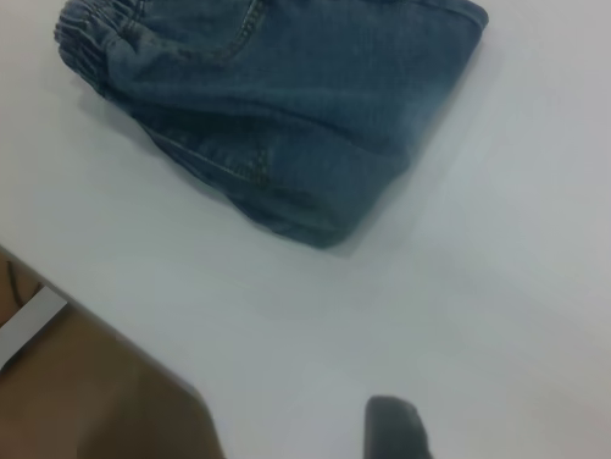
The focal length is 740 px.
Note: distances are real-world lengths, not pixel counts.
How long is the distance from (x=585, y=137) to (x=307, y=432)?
10.85 inches

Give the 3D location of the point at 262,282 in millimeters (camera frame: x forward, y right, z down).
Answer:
(459, -26, 33)

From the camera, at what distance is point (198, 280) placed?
462 mm

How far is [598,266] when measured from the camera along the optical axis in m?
0.460

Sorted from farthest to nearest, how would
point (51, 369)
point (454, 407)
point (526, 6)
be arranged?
point (51, 369), point (526, 6), point (454, 407)

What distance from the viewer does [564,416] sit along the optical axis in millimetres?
411

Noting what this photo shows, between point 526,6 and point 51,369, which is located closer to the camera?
point 526,6

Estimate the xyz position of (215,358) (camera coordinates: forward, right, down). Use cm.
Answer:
(43.2, -5.3, 7.6)

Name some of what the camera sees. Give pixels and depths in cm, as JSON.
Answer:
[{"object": "brown floor", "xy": [66, 440], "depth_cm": 134.5}, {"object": "small white box", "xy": [22, 332], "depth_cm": 143.1}]

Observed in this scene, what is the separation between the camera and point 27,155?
1.711 feet

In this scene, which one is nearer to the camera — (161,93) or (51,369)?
(161,93)

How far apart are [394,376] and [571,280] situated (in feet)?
0.408

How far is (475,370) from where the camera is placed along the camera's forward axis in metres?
0.426

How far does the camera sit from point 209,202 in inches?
19.44

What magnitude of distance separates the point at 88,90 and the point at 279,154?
191mm

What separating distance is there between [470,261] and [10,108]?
349 millimetres

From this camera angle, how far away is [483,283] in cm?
45.5

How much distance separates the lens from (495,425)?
40.9 cm
